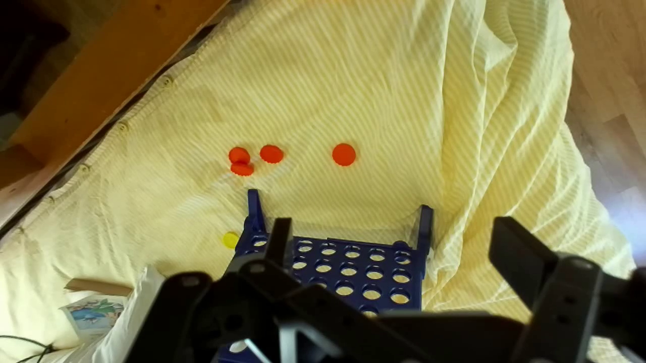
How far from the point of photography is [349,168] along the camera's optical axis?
1.679 ft

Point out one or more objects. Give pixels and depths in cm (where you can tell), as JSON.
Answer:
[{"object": "lone chip", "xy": [344, 154], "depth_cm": 49.9}, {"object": "yellow chip", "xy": [229, 239]}]

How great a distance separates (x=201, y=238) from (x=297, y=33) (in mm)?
394

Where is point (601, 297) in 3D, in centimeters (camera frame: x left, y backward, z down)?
(-8.1, -10.9, 3.4)

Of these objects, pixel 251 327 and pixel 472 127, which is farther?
pixel 472 127

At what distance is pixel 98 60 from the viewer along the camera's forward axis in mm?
498

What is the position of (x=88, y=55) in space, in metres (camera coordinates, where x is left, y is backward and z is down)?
(0.319, -0.498, -0.173)

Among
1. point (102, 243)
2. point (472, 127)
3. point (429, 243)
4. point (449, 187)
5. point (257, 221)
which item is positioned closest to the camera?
point (472, 127)

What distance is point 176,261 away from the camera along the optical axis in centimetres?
69.1

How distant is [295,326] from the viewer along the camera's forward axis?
0.089 m

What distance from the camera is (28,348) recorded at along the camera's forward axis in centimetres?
90.8

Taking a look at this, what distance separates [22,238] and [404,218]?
72.9 cm

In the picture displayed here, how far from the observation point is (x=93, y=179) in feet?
2.038

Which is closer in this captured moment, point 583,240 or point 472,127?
point 472,127

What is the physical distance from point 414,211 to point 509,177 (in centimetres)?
13.1

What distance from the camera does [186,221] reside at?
0.629 metres

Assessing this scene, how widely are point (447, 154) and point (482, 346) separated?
39.4cm

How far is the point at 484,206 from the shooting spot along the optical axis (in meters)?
0.490
